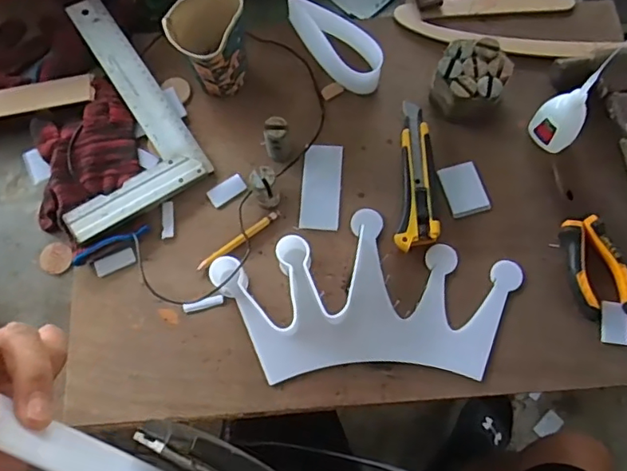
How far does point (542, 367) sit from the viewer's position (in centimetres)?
49.1

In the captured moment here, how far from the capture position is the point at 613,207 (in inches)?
21.31

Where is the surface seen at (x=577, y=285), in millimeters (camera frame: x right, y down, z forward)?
(247, 47, 510)

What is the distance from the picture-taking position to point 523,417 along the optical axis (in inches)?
46.44

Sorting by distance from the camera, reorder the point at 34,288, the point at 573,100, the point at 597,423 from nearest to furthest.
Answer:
the point at 573,100 → the point at 34,288 → the point at 597,423

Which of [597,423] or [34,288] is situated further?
[597,423]

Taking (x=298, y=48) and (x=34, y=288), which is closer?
(x=34, y=288)

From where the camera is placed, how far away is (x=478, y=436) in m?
1.12

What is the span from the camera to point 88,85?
0.59m

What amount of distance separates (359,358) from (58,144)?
37.5 centimetres

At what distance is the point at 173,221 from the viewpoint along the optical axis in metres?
0.55

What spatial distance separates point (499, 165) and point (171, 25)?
35.8cm

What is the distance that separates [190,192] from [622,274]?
1.389 ft

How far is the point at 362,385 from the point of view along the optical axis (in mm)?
503

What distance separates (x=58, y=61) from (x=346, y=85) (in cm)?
32.5

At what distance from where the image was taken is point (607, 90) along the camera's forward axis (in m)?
0.56

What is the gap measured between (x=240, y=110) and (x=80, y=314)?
26.4cm

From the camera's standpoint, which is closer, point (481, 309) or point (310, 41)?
point (481, 309)

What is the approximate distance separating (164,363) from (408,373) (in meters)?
0.23

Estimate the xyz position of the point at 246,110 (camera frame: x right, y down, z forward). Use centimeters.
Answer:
(-7.3, -13.5, 58.8)

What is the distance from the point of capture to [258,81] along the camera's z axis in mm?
596

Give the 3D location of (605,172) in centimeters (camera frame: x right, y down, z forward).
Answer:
(29.6, -6.4, 55.1)

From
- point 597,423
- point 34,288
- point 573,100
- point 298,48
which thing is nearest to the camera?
point 573,100
